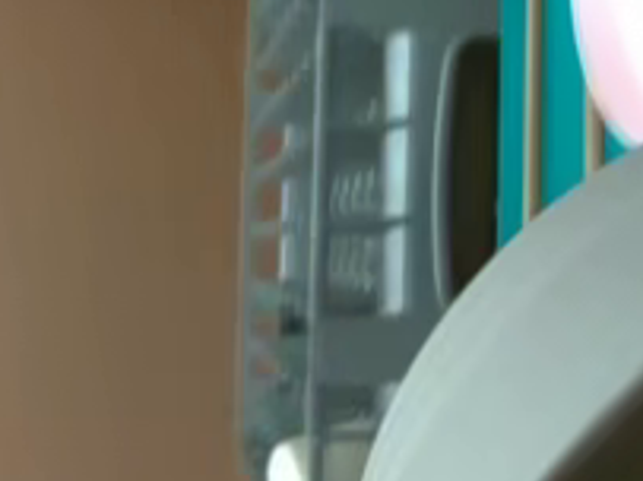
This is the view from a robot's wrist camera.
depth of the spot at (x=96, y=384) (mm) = 1082
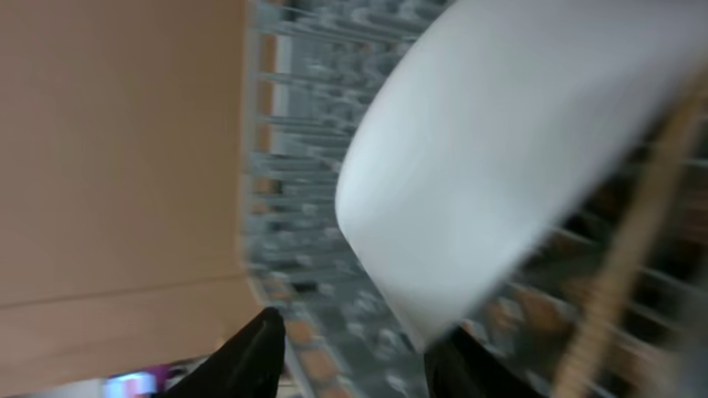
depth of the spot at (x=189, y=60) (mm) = 520
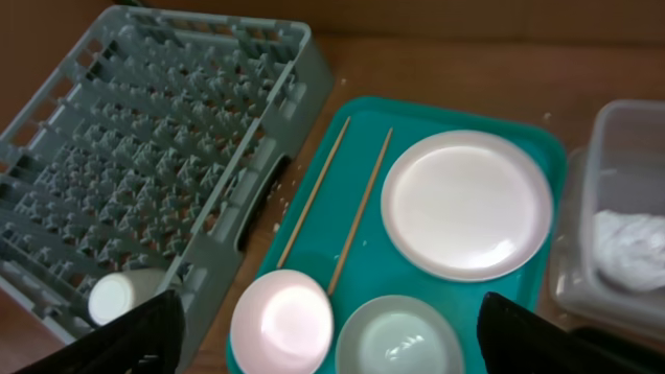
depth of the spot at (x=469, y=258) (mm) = 378
